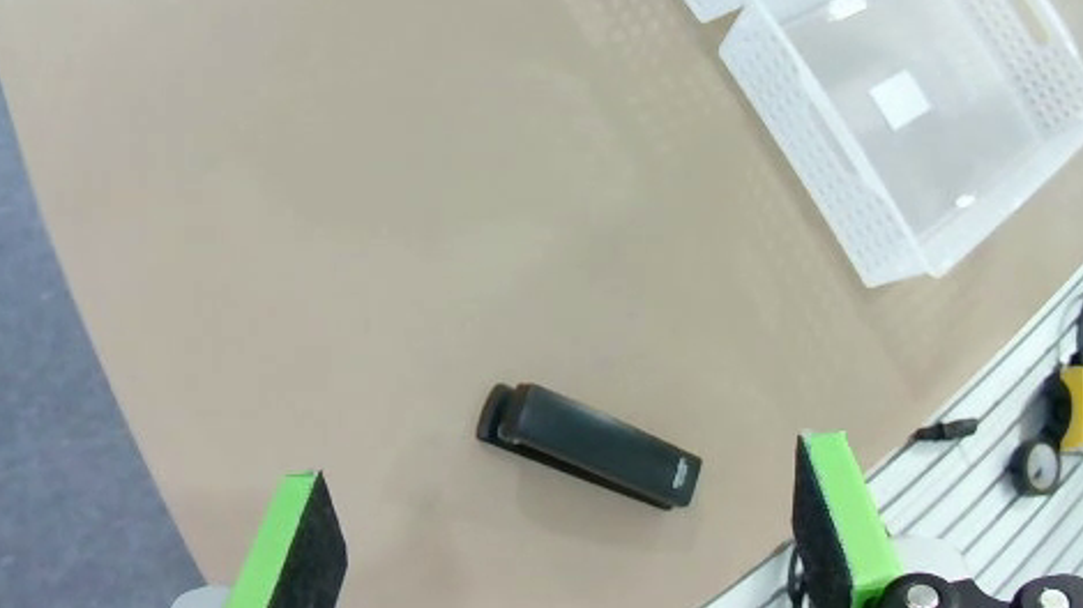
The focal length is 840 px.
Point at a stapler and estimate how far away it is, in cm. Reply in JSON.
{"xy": [588, 450], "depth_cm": 41.1}
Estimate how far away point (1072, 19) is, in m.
0.670
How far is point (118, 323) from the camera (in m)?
0.426
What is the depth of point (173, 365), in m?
0.426
